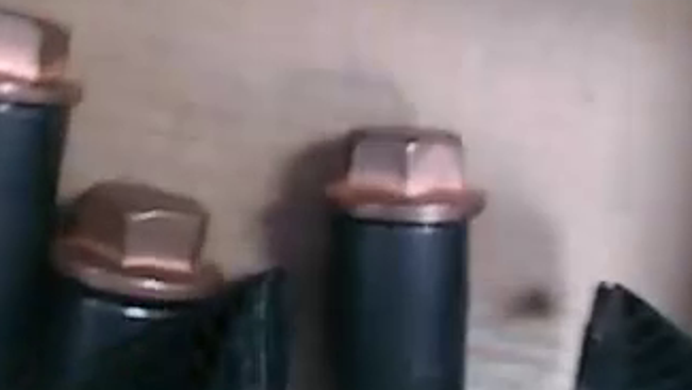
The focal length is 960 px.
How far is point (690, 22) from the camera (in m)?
0.126
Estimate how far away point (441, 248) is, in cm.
11.1
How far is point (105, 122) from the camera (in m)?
0.118
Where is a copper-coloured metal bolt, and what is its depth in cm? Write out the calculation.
Position in the image: (128, 241)
Endpoints: (68, 225), (201, 255)
Apparent size = sqrt((201 - 68)**2 + (255 - 225)**2) = 136 px
Actual size ~ 1.5 cm
Depth = focal length * actual size / apparent size = 960 * 1.5 / 136 = 10.6 cm
